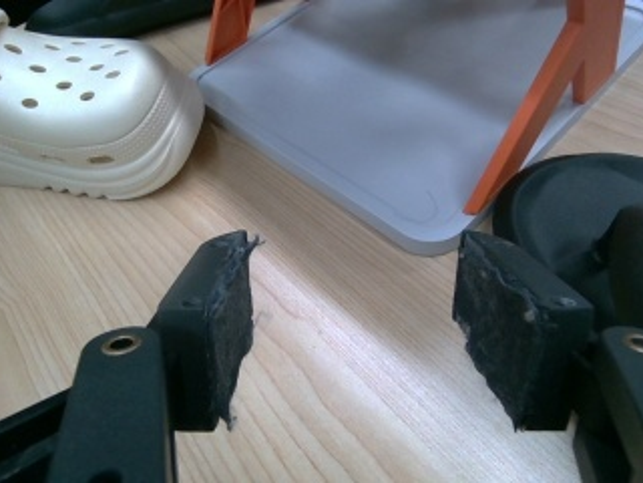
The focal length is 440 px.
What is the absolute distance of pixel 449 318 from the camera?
8.03 inches

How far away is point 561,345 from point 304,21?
35.0cm

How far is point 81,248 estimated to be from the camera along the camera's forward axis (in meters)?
0.263

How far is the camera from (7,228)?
283 mm

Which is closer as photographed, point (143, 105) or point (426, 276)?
point (426, 276)

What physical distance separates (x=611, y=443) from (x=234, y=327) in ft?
0.206

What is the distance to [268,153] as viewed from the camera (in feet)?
0.925

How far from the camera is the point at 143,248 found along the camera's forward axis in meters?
0.256

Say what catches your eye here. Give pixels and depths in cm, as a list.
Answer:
- black sandal [637, 242]: 15.4 cm

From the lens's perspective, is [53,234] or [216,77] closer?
[53,234]

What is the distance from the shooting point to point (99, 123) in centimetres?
23.8

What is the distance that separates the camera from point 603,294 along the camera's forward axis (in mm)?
183

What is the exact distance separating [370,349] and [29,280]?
0.668 feet

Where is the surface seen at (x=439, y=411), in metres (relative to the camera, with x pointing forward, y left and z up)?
(0.182, -0.049, -0.071)

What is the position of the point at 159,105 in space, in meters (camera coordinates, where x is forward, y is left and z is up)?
(0.245, 0.091, 0.077)

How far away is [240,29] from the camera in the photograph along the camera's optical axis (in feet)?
1.105

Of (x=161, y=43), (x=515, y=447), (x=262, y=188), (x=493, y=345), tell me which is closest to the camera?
(x=493, y=345)
